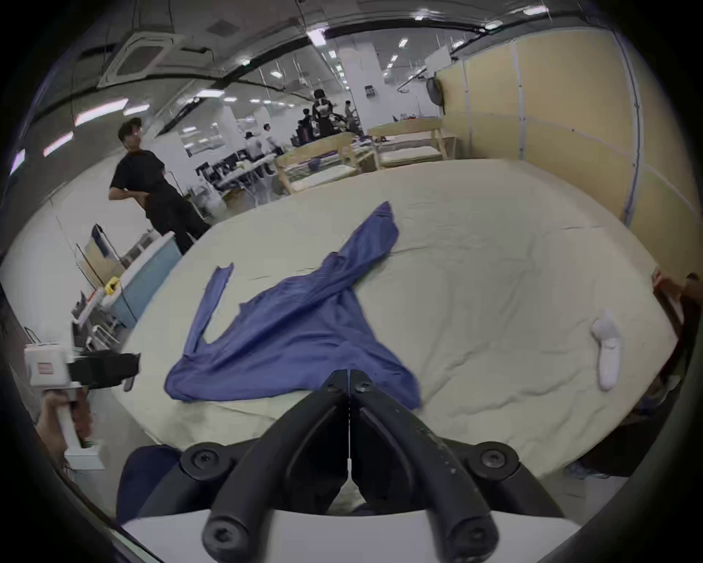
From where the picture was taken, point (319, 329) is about 347 mm away.
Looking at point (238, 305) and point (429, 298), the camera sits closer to point (429, 298).
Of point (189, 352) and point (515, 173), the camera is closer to point (189, 352).
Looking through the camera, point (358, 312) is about 353 mm away.
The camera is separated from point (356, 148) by 1818 mm.
